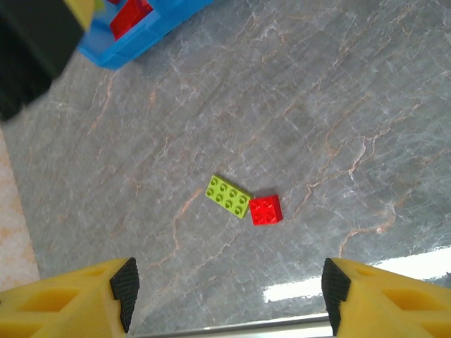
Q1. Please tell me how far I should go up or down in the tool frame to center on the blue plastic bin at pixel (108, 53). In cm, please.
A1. The gripper's vertical error to the blue plastic bin at pixel (108, 53), expressed in its own frame, is 4.7 centimeters up.

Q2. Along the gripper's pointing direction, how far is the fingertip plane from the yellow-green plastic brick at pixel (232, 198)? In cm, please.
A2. 23.5 centimeters more.

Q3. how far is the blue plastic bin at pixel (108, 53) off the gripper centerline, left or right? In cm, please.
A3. Around 17.5 centimeters to the left.

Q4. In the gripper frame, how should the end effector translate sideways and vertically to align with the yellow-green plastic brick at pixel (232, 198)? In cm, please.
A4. Go 0.5 centimeters to the right and 12.2 centimeters down.

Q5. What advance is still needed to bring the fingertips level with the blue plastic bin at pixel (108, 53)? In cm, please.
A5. 36.2 centimeters.

